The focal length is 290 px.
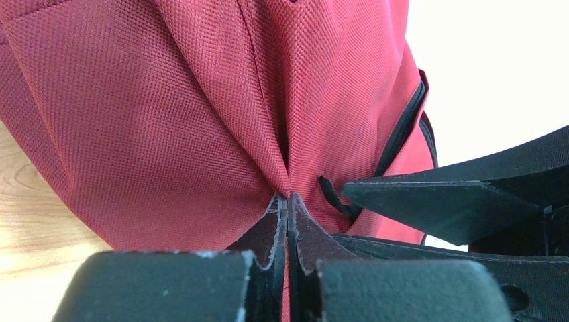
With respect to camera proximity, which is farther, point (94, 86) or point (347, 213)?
point (347, 213)

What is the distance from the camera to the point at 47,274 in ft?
0.475

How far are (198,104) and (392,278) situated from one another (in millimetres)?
100

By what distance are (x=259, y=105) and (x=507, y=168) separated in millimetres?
104

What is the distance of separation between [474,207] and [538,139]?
38mm

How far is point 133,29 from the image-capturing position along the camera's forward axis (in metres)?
0.097

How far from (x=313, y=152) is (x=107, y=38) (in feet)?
0.305

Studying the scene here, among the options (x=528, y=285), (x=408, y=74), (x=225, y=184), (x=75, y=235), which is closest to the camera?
(x=528, y=285)

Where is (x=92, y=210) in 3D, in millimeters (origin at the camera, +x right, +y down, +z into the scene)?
(-81, 19, 118)

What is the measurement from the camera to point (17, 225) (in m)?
0.136

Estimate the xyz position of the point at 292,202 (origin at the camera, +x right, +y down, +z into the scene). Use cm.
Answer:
(0.1, 1.7, 12.3)

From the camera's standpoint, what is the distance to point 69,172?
0.109 metres

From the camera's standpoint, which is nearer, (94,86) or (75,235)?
(94,86)

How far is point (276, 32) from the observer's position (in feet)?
0.350

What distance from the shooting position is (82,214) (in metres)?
0.117

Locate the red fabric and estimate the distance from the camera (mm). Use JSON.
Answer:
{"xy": [268, 127], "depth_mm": 118}

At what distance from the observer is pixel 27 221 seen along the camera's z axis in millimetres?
139

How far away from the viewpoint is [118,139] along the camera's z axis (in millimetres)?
108
